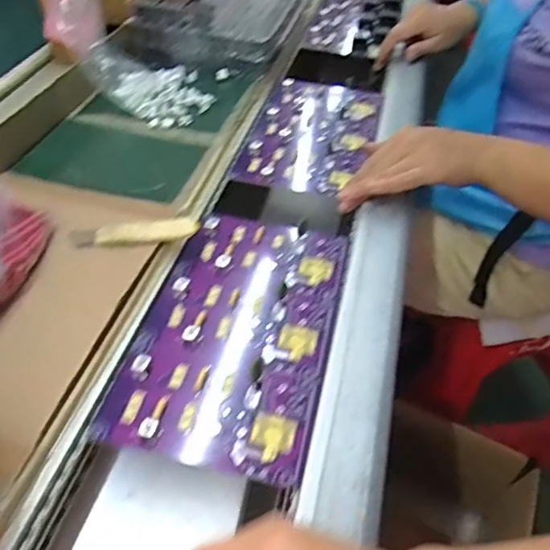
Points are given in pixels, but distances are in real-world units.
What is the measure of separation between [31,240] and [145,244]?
3.51 inches

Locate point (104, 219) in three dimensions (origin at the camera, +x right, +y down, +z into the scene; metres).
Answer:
(-0.153, -0.049, 0.507)

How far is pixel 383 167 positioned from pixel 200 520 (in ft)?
1.176

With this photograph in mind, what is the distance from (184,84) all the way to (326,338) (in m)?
0.443

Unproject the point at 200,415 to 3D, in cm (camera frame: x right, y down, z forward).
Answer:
(-5.1, 9.6, 38.5)

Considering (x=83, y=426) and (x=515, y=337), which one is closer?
(x=83, y=426)

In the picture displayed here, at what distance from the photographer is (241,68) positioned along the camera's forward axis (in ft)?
2.439

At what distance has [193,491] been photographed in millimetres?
393

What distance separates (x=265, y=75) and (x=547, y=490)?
96.8 centimetres

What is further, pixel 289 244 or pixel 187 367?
pixel 289 244

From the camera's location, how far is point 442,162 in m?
0.531

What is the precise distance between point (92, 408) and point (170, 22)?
56.0 centimetres

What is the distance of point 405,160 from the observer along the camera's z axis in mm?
533

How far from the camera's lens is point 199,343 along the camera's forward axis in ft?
1.400

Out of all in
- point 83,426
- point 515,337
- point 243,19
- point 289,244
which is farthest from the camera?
point 515,337

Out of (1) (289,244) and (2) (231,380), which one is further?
(1) (289,244)

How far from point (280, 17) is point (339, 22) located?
218 millimetres

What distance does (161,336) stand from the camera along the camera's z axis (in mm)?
432

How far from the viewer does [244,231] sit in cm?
52.8

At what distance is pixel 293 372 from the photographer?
0.413 metres

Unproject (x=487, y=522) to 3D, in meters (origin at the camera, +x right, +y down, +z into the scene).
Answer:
(0.395, 0.459, 1.048)

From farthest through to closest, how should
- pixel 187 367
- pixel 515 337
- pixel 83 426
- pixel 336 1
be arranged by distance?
1. pixel 336 1
2. pixel 515 337
3. pixel 187 367
4. pixel 83 426

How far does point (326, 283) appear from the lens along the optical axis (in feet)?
1.591
